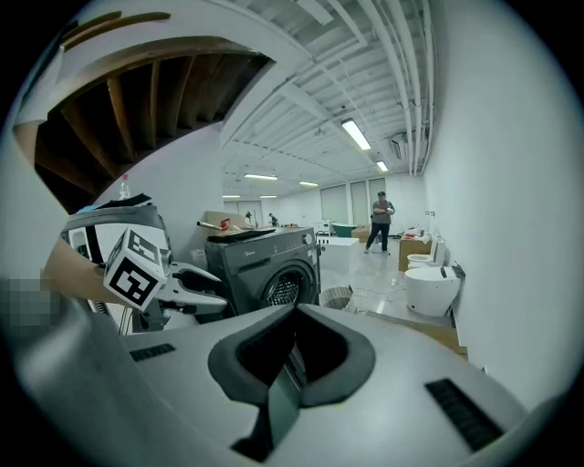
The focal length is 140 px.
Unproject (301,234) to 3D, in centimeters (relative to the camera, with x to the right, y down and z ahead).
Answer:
(5.5, 0.2, 87.3)

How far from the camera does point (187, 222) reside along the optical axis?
165.8 centimetres

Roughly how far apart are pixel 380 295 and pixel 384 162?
4.433 meters

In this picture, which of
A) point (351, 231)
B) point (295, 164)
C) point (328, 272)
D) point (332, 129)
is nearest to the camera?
point (332, 129)

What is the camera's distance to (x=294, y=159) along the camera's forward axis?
4133 mm

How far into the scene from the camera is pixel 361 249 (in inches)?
182.56

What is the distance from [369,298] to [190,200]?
307.3 cm

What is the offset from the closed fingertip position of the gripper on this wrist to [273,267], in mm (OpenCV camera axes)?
(-100, 127, 626)

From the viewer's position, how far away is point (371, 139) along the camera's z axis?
113.63 inches

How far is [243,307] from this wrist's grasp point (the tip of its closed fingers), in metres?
0.675

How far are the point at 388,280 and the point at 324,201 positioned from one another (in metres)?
4.843

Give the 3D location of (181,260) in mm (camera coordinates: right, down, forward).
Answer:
(-1544, 357, 1579)

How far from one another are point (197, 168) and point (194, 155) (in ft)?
0.692

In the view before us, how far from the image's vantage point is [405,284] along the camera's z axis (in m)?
1.540

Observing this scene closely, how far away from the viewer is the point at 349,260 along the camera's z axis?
9.242 feet

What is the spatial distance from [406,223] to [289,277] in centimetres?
662.9

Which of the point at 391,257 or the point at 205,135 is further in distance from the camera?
the point at 391,257

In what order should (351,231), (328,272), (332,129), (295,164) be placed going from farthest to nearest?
1. (351,231)
2. (295,164)
3. (328,272)
4. (332,129)

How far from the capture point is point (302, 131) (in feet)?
8.699

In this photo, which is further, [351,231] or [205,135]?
[351,231]

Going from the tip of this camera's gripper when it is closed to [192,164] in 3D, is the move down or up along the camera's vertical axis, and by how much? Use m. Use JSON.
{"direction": "up", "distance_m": 1.099}

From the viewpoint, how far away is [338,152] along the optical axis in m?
3.824

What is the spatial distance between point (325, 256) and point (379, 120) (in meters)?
3.301

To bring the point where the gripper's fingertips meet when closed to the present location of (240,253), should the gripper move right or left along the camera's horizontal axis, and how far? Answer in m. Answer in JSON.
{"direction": "left", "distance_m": 0.232}

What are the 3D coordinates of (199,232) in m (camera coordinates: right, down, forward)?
(-1.371, -0.037, 1.792)

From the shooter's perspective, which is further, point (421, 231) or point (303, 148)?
point (303, 148)

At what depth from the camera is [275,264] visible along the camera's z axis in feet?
2.431
